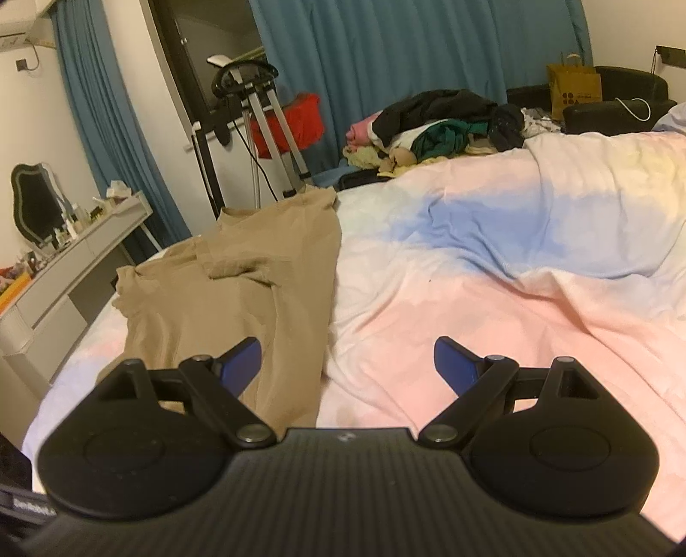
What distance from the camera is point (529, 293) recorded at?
0.894ft

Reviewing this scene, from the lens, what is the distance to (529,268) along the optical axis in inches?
11.34

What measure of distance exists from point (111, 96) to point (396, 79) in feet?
5.426

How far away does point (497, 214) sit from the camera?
412 millimetres

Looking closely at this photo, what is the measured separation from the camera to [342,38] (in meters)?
1.228

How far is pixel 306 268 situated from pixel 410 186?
0.255 meters

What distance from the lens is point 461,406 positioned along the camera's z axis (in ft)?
0.221

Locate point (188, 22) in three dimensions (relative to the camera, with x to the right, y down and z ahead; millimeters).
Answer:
(-950, -1457, 1295)

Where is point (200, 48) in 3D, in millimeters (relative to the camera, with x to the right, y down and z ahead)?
(-877, -1295, 1403)

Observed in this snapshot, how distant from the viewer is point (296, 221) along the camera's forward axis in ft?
1.672

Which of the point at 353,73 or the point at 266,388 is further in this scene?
the point at 353,73

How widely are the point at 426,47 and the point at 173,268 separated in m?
1.446

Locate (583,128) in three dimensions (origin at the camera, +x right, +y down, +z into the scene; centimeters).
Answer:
(77.5, -46.4, 77.2)

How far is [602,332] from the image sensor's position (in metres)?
0.206

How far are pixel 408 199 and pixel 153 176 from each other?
1754 mm

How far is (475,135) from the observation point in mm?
1081

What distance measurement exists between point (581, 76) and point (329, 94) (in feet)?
4.038

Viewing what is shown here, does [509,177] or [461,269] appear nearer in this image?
[461,269]

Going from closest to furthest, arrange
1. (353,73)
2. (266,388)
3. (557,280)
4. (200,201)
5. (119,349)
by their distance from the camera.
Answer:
1. (557,280)
2. (266,388)
3. (119,349)
4. (353,73)
5. (200,201)

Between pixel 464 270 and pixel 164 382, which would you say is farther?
pixel 464 270

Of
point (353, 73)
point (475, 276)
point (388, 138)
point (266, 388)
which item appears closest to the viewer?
point (266, 388)

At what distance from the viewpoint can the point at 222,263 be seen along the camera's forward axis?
44.8 cm

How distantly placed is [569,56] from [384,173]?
1173mm
